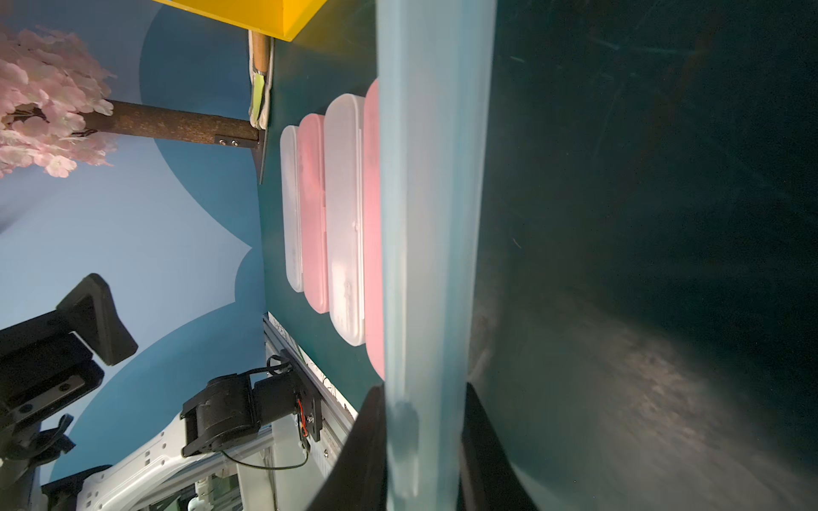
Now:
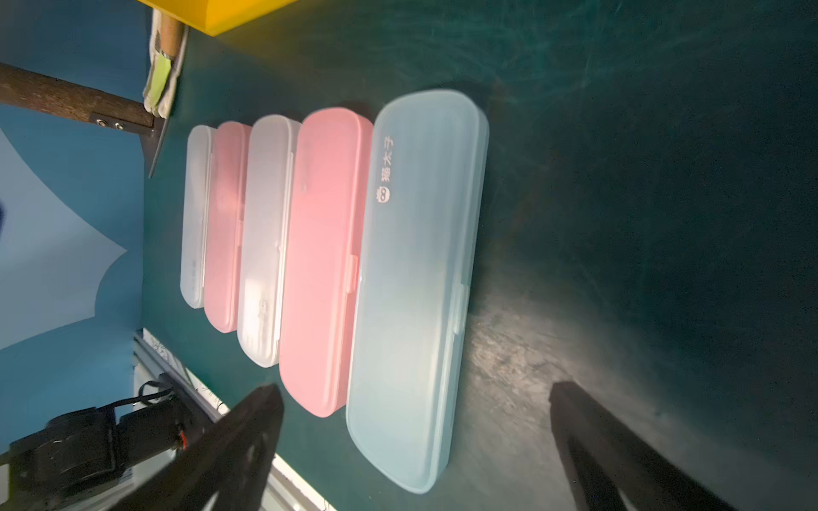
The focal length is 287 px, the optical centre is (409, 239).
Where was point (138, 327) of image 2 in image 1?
[265, 311]
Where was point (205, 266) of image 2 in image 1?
[301, 254]
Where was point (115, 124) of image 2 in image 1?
[232, 142]
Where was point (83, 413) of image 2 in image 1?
[228, 377]
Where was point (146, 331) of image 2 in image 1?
[270, 314]
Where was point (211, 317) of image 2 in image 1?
[310, 300]
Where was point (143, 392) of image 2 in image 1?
[270, 364]
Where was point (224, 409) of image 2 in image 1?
[328, 384]
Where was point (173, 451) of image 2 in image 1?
[294, 416]
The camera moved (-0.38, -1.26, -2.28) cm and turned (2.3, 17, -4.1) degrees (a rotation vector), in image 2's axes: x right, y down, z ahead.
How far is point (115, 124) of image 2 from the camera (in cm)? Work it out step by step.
Match in image 1: (232, 142)
Lens distortion: small, but non-square pixels can throw off triangulation
Estimated depth ≈ 47.7 cm
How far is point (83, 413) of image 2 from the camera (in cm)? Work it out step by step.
Match in image 1: (228, 377)
Lens distortion: small, but non-square pixels can throw off triangulation
Estimated depth ≈ 35.2 cm
